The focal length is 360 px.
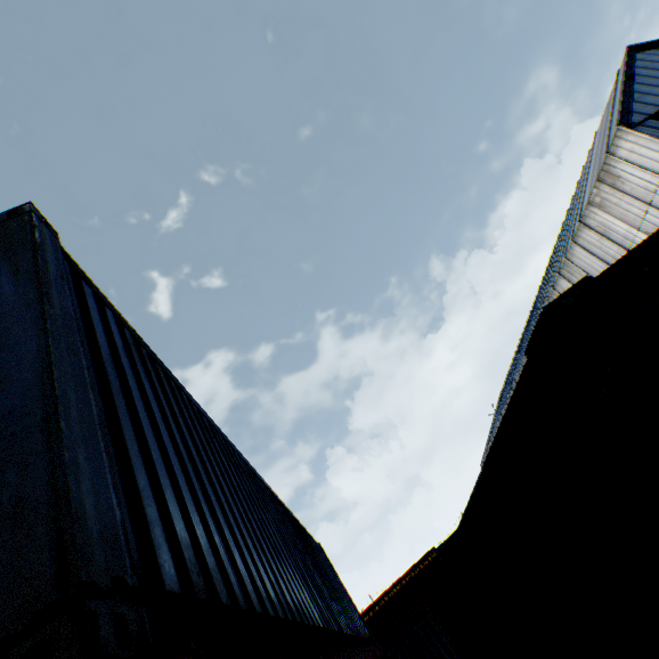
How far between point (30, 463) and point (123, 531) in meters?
0.39

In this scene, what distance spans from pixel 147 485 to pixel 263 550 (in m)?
2.27

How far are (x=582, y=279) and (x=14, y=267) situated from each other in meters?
2.86

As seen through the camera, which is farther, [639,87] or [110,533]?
[639,87]

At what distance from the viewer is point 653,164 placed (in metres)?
17.4

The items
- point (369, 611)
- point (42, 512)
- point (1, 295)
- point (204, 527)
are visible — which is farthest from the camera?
point (369, 611)

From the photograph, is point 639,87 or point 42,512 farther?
point 639,87

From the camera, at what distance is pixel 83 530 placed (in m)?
1.12

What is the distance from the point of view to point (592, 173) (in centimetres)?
2302

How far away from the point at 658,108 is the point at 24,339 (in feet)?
94.4

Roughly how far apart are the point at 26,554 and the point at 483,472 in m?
2.47

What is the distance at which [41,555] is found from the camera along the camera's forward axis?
41.5 inches

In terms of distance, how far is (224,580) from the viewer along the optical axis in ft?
7.29

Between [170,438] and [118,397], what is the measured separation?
784 mm

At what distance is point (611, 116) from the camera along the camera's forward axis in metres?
21.7

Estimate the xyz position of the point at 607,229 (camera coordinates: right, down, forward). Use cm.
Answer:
(1619, -585, 2104)

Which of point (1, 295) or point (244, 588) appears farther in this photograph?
point (244, 588)

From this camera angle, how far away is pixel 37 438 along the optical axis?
1313 millimetres

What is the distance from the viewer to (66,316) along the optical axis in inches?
78.9

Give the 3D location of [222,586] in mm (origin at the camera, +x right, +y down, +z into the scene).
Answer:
(-593, 1426, 2090)

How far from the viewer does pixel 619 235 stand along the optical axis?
20.5 m

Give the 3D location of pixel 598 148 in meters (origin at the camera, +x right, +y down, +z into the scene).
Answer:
(18.02, -12.16, 24.00)

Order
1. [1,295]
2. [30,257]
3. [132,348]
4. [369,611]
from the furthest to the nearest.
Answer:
[369,611] > [132,348] > [30,257] > [1,295]
